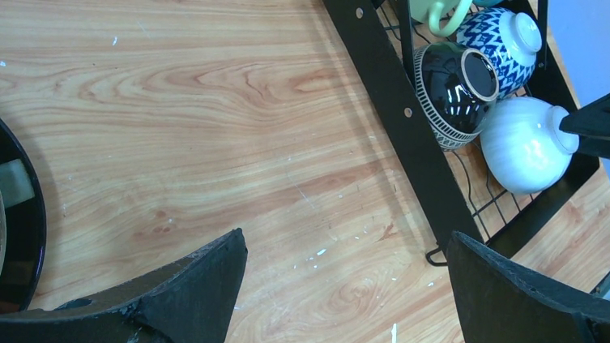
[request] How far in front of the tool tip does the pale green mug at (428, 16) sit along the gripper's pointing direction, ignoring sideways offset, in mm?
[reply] 305 mm.
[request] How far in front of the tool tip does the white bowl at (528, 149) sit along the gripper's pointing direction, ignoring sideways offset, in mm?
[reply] 189 mm.
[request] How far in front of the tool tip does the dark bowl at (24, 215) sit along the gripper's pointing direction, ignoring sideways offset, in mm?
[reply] 27 mm.
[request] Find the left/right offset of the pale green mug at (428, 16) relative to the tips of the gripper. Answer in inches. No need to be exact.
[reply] 3 in to the right.
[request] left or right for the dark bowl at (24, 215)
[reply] Left.
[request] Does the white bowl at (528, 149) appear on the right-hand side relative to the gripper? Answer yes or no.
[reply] Yes.
